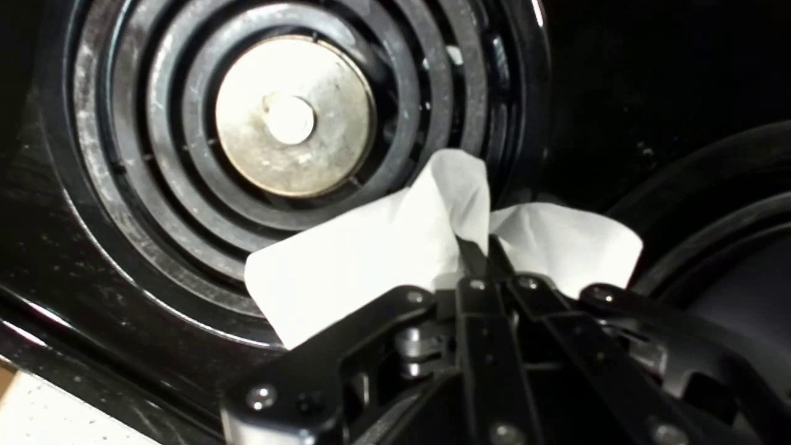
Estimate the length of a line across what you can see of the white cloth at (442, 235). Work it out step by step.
Actual size ~ 12.8 cm
Endpoints: (245, 271), (582, 210)
Size in the image = sqrt((582 - 245)**2 + (271 - 210)**2) = 342 px
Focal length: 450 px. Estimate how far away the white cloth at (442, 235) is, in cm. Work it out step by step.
Depth = focal length * actual size / size in the image = 450 * 12.8 / 342 = 16.8 cm
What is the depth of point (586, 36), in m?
0.17
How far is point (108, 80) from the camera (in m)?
0.15
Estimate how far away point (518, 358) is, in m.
0.09
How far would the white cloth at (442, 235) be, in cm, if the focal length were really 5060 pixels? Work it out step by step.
Depth = focal length * actual size / size in the image = 5060 * 12.8 / 342 = 189.4 cm
